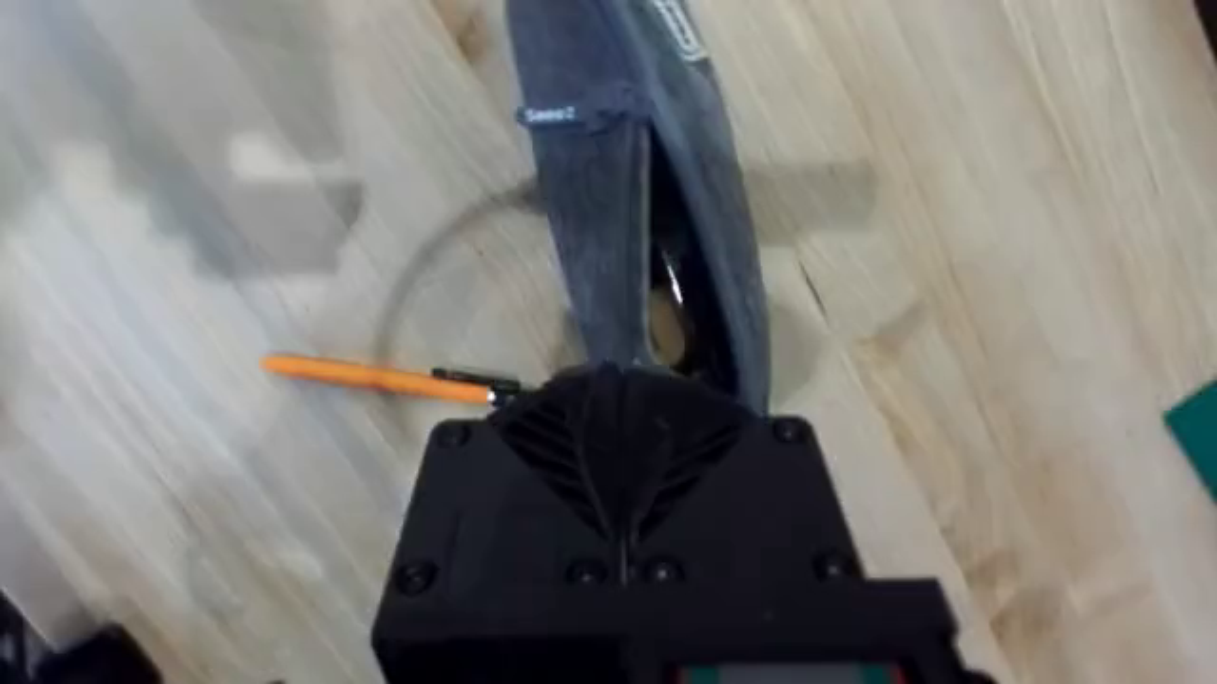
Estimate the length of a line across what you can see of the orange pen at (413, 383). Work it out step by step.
Real size ≈ 11.5 cm
Edges: (263, 361), (495, 395)
Size in the image = sqrt((495 - 263)^2 + (395 - 361)^2) = 234 px
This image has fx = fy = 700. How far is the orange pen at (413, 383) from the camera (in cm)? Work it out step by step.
Distance from the camera = focal length * real size / size in the image = 700 * 11.5 / 234 = 34.4 cm
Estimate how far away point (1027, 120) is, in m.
0.34
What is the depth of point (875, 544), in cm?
37.8
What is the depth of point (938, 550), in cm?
38.0
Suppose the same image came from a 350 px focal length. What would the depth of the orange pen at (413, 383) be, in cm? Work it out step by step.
Distance from the camera = focal length * real size / size in the image = 350 * 11.5 / 234 = 17.2 cm
